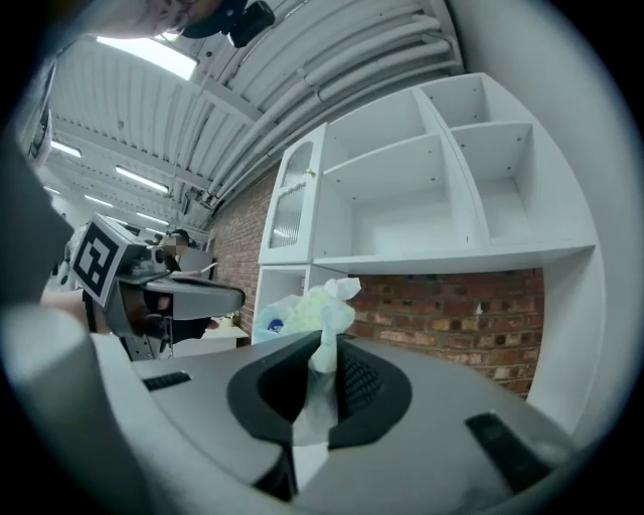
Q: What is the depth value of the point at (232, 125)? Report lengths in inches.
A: Approx. 53.9 inches
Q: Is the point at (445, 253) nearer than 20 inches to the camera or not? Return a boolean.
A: True
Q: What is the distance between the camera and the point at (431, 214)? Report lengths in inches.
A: Approx. 18.6 inches
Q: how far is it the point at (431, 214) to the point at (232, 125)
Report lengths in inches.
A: Approx. 90.1 inches
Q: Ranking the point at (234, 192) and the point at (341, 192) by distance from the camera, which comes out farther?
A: The point at (234, 192)
